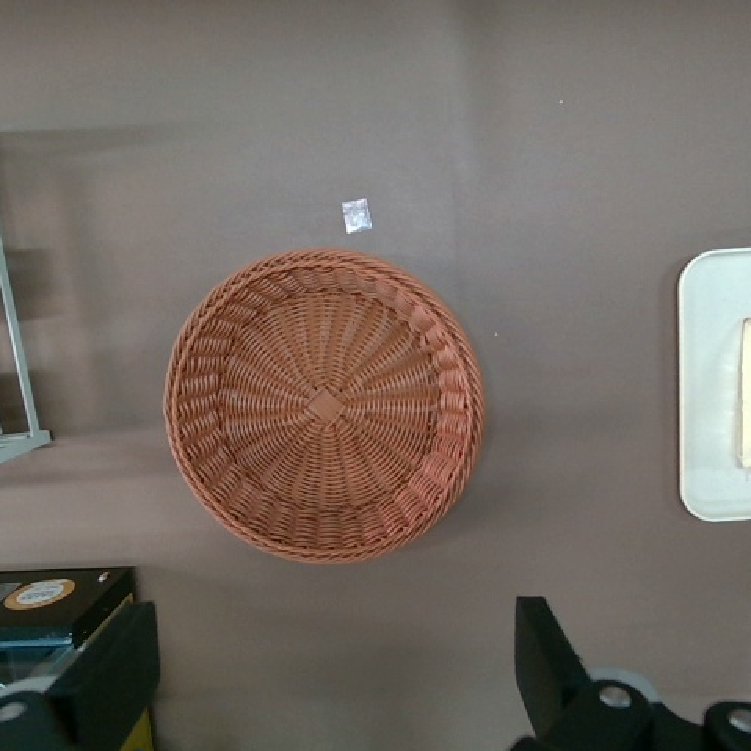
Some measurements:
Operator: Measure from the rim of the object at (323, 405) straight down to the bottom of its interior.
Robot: 2 inches
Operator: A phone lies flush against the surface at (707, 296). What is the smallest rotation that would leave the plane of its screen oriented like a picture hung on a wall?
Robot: 89°
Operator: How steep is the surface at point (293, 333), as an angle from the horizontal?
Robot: 1°
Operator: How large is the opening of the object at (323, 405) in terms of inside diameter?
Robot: 11 inches
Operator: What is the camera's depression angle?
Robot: 82°
